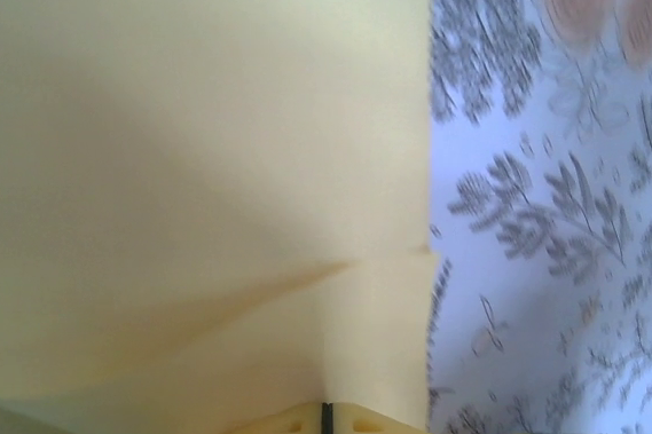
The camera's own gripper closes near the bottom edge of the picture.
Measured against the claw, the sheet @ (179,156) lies left.
